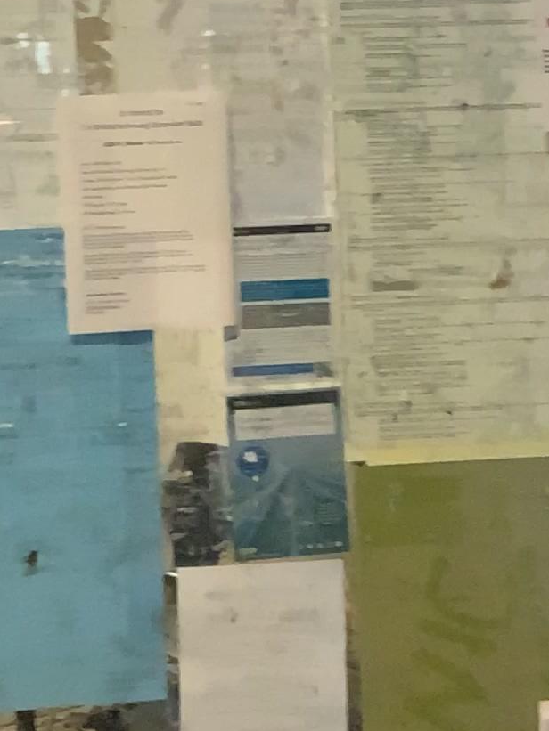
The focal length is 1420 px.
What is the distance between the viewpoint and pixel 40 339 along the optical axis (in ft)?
5.97

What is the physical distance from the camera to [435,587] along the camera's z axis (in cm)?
188

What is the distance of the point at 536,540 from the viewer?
1877mm

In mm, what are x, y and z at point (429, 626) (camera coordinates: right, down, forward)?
(199, 332, 1887)

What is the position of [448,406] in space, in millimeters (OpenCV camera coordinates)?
(225, 52, 1853)

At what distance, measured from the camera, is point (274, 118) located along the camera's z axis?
70.8 inches

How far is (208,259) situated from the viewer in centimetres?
178

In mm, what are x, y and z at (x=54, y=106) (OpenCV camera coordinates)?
(-276, -324, 1767)

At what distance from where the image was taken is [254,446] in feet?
6.05

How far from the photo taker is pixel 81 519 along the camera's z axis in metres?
1.85

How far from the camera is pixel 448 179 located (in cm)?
182

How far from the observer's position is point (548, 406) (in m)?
1.86
